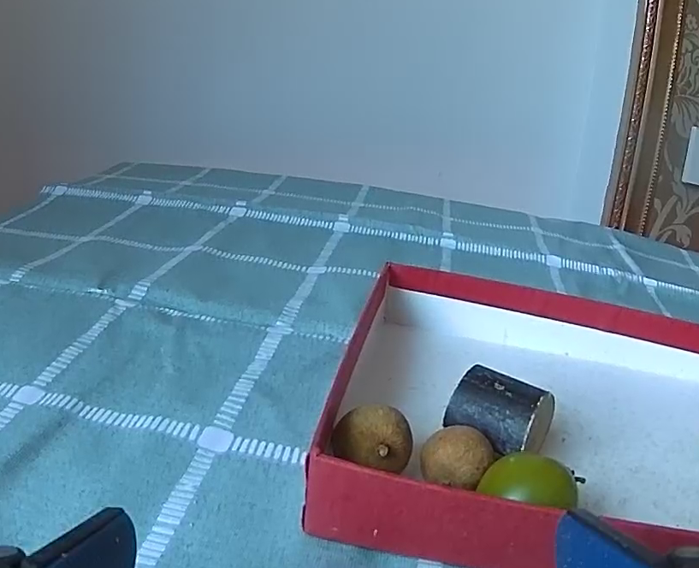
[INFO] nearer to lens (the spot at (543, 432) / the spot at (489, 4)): The spot at (543, 432).
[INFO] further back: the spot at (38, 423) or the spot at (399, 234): The spot at (399, 234).
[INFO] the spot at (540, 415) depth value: 22.8 centimetres.
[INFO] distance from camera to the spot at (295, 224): 53.4 centimetres.
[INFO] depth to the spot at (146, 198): 55.8 centimetres.
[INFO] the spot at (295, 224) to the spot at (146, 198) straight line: 14.3 centimetres.
